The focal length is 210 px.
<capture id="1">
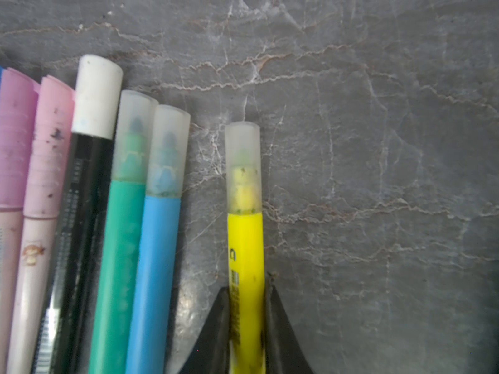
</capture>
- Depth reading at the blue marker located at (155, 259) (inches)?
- 3.5 inches.
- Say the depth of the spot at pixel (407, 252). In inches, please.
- 3.8 inches.
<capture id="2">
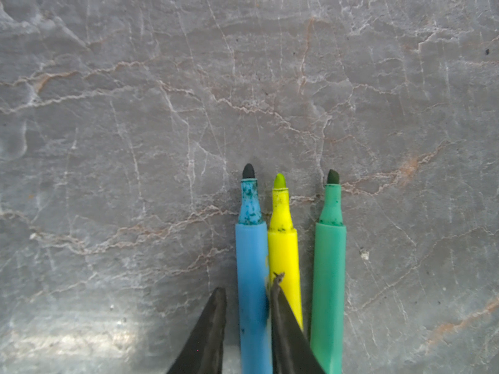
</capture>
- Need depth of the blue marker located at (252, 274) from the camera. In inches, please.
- 3.7 inches.
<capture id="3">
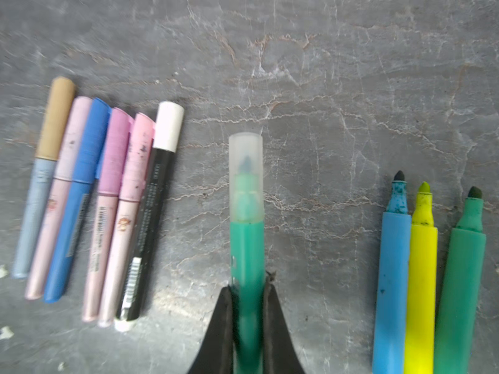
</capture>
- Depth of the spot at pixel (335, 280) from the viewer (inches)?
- 5.6 inches.
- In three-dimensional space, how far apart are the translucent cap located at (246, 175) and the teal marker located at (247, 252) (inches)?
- 1.2 inches.
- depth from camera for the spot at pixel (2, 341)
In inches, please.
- 6.1 inches.
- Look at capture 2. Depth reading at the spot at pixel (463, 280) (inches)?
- 5.6 inches.
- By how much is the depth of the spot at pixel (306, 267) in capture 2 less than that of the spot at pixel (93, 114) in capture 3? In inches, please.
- 1.3 inches.
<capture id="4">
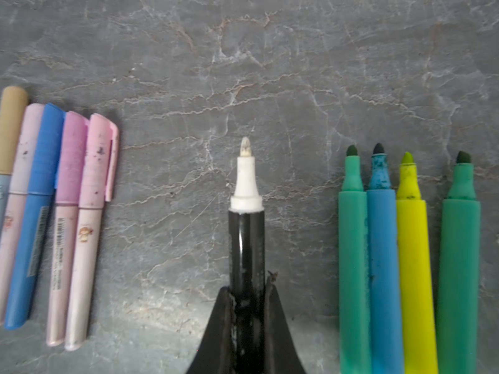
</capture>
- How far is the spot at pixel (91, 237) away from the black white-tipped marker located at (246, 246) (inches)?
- 4.4 inches.
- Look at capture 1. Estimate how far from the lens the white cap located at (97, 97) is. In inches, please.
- 3.4 inches.
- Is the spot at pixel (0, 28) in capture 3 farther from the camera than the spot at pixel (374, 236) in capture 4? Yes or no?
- Yes.
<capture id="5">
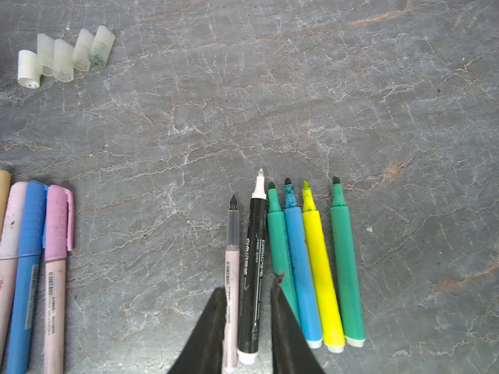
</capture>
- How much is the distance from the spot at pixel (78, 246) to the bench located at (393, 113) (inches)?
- 12.5 inches.
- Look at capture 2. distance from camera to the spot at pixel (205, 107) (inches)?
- 4.0 inches.
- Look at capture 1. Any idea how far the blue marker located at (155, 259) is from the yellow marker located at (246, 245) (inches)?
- 1.5 inches.
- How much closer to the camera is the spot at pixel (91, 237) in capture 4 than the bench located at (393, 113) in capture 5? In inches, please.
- 3.4 inches.
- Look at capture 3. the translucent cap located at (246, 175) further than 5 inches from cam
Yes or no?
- No.
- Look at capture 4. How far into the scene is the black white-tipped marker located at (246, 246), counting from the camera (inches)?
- 3.2 inches.
